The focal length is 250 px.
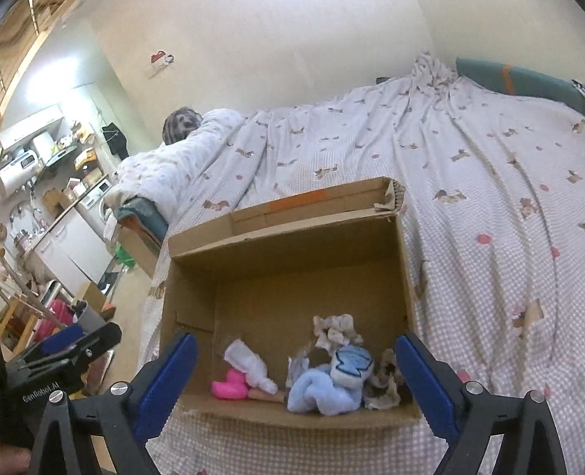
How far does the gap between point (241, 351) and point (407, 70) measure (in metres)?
1.83

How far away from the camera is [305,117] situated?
3.549 ft

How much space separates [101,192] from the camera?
2.40 m

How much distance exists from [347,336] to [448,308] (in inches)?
5.38

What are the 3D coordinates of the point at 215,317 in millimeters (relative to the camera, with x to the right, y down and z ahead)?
(-122, 122, 371)

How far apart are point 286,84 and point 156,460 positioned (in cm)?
184.1

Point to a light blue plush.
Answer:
(325, 388)

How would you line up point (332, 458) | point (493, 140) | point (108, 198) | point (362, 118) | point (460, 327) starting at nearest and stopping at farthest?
point (332, 458) → point (460, 327) → point (493, 140) → point (108, 198) → point (362, 118)

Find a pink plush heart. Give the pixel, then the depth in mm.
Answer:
(230,385), 273 mm

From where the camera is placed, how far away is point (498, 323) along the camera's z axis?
0.21 meters

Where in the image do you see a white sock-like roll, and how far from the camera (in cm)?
[251, 365], 28.4 cm

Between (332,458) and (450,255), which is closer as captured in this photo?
(332,458)

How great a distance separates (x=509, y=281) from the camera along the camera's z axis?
23.4 cm

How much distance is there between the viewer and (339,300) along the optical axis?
310 millimetres

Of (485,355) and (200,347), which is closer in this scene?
(485,355)

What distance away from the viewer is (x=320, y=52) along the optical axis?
1325 mm

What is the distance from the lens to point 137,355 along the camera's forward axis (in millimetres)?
1131

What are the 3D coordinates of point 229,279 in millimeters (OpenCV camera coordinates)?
(-98, 64, 382)

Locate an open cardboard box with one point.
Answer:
[284,243]

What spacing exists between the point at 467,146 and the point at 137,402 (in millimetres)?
770

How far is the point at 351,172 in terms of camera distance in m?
0.62
